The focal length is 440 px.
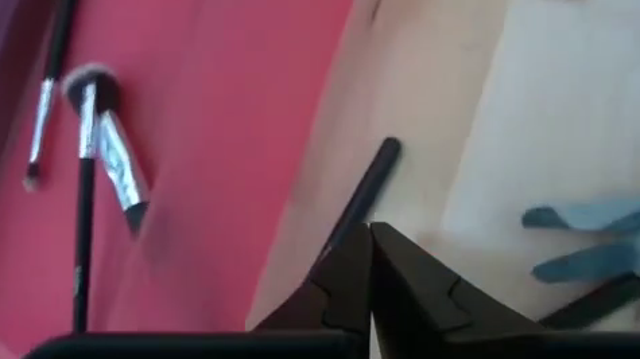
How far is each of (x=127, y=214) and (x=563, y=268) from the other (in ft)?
0.52

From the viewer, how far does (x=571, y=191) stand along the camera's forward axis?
0.389ft

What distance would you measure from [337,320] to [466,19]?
115 millimetres

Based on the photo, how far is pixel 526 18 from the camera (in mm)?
131

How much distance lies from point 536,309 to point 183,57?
16.5 cm

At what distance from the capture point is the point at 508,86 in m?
0.13

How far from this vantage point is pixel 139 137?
0.19 meters

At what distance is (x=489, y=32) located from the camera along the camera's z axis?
135 mm

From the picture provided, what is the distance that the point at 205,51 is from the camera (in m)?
0.18

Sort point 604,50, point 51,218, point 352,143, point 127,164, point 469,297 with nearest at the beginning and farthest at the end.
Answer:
1. point 469,297
2. point 604,50
3. point 352,143
4. point 127,164
5. point 51,218

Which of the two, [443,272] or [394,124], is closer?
[443,272]

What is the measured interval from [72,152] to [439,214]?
0.18m

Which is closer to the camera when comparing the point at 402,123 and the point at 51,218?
the point at 402,123

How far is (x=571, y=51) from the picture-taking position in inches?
4.88

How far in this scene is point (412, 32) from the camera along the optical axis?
0.15 metres

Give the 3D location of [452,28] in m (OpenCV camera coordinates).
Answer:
(0.043, -0.050, 0.141)

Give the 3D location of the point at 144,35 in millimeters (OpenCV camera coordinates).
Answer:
(-81, -67, 203)

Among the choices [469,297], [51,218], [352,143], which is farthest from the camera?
[51,218]

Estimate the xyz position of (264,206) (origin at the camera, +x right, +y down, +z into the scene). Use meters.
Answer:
(-0.020, 0.010, 0.161)

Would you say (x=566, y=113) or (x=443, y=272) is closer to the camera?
(x=443, y=272)

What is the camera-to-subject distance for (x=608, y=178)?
0.12 m

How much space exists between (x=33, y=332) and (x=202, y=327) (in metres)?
0.10

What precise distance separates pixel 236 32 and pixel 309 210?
0.08 m
